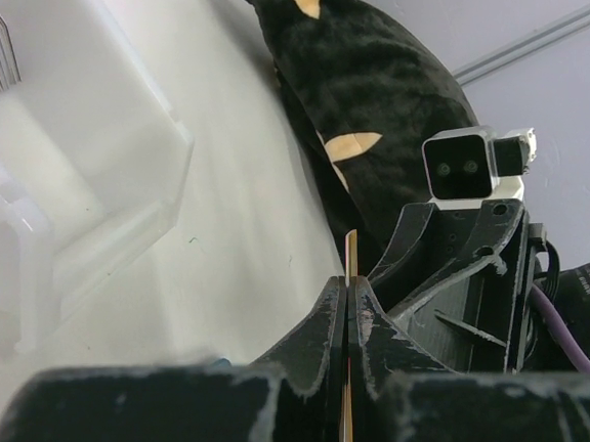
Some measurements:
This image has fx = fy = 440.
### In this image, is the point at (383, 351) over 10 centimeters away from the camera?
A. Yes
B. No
B.

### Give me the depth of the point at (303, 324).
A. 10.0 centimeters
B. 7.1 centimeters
A.

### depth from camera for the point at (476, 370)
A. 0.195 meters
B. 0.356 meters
A.

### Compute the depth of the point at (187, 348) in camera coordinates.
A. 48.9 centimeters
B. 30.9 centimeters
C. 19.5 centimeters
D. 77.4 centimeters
B.

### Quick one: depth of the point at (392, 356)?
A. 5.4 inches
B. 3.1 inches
B.

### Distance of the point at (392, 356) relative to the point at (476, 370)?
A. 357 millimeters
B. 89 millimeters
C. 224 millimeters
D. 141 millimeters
D.

